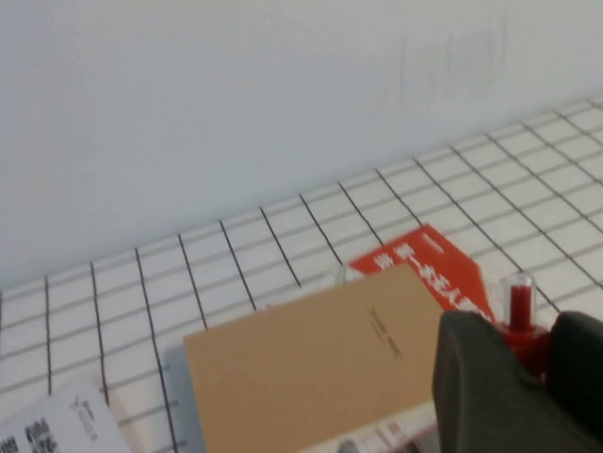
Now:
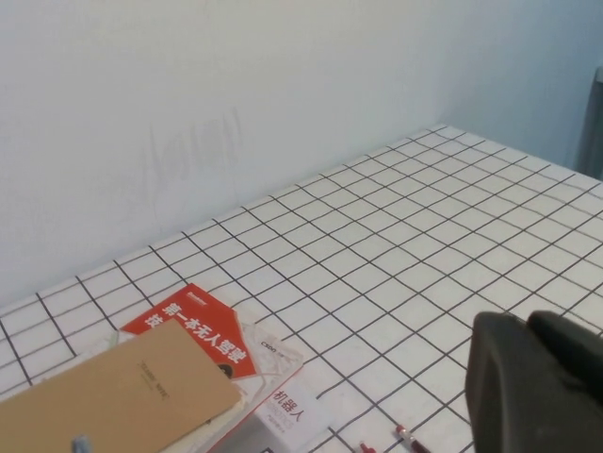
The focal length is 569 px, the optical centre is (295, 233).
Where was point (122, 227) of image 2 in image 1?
[351, 148]
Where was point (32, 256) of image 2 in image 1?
[262, 170]
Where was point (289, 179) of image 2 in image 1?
[545, 105]
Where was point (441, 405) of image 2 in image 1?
out of view
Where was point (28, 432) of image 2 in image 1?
[256, 362]
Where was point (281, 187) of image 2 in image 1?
[535, 113]
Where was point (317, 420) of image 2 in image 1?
hidden
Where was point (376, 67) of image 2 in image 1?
out of view
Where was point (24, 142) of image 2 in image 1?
[269, 48]
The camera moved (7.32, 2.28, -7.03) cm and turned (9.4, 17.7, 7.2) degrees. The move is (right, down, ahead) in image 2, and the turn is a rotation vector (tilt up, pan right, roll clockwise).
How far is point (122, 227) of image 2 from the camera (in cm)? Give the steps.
Same point in image 1: (351, 148)
Lens distortion: small
Without the rotation = (351, 148) rotated by (-9.4, -17.7, -7.2) degrees = (168, 247)
Parallax in x = 168 - 122 = 46 px
Pixels from centre = 168 - 295 = -127 px
Depth = (focal length · move right - pixels from centre · move ahead) / parallax = (569 · 7.32 - (-127) · (-7.03)) / 46 = (4165.08 - 892.81) / 46 = 3272.27 / 46 = 71.1 cm
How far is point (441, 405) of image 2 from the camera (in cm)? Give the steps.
Same point in image 1: out of view, so can't triangulate
Estimated depth ≈ 49.9 cm
